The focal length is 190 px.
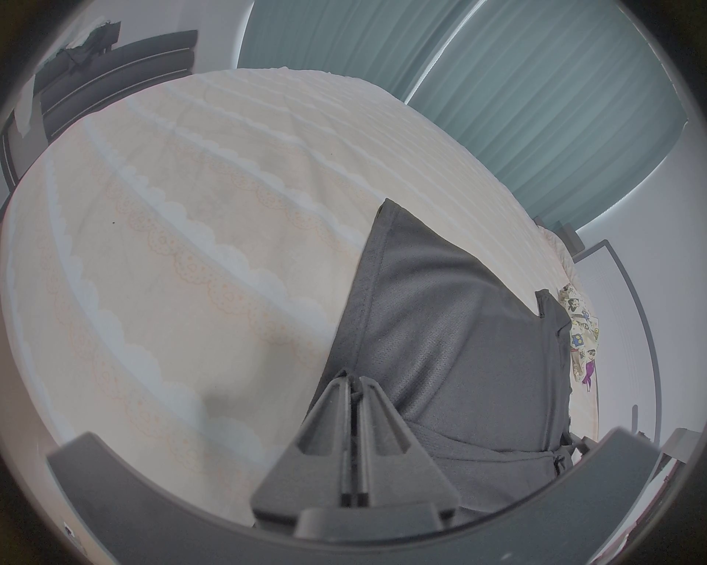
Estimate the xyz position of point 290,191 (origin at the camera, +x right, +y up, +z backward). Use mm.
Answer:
(-53, 76, -148)

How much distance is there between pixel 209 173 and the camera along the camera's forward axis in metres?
0.122

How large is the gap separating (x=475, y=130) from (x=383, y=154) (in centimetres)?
136.2

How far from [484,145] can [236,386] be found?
1701mm

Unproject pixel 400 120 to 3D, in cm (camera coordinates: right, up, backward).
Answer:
(14.5, 49.0, -46.3)

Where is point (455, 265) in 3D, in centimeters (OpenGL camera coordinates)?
(11.0, 1.9, -19.1)

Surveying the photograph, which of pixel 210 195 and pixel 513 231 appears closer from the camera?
pixel 210 195

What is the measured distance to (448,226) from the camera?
0.792 ft

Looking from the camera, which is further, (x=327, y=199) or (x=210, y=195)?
(x=327, y=199)

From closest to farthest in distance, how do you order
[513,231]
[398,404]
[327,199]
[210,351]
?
[210,351] → [398,404] → [327,199] → [513,231]

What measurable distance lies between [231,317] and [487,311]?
0.234m

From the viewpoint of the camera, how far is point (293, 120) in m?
0.212

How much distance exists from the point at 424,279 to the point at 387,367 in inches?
3.31

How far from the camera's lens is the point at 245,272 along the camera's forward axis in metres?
0.105

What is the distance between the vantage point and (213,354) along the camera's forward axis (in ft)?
0.261

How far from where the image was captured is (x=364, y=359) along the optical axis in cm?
11.0

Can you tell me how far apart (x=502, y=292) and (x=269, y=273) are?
0.280 m

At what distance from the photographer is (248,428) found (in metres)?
0.072

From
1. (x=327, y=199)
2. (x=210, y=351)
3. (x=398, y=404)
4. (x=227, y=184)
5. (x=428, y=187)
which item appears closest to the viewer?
(x=210, y=351)

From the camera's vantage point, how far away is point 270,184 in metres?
0.143

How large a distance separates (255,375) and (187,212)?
4.58 inches

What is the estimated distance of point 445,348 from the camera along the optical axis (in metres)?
0.137
